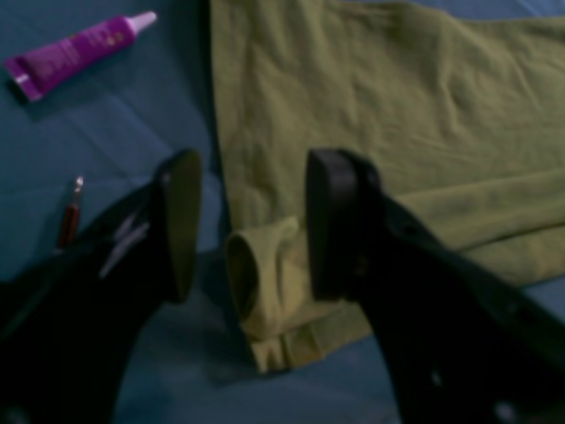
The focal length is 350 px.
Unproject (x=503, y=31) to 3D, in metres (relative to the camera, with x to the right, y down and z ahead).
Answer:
(0.198, -0.162, 0.321)

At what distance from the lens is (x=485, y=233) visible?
0.888ft

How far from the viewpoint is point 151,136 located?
20.5cm

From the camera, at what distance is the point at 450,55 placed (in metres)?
0.296

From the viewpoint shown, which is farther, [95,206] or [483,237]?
[483,237]

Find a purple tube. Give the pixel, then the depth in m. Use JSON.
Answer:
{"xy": [78, 52], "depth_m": 0.186}

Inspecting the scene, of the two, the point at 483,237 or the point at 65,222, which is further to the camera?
the point at 483,237

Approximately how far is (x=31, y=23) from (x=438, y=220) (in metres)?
0.289

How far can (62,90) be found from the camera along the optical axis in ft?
0.629

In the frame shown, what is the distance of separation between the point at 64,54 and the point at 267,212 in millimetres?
144

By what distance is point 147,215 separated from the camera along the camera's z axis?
0.085 m

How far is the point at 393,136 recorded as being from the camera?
0.265m

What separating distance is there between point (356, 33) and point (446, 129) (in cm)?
10.2

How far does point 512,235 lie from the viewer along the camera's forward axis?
0.286 m

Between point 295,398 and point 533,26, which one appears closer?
point 295,398

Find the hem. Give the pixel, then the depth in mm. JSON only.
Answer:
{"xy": [265, 289], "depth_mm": 183}

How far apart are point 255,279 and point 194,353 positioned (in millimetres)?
55

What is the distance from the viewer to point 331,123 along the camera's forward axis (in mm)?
248

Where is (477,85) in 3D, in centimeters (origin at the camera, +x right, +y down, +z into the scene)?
(16.4, -10.7, 30.2)
